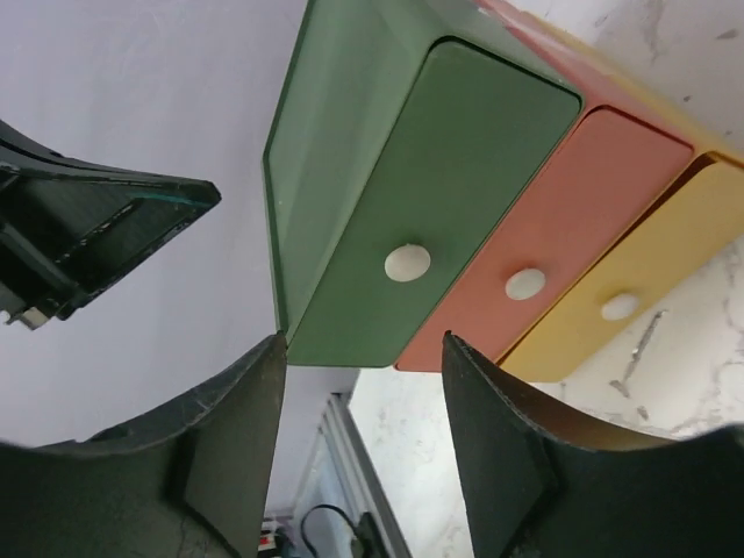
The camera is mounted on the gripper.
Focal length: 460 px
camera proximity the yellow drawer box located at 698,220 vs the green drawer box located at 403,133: The green drawer box
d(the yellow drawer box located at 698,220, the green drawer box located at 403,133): 0.171 m
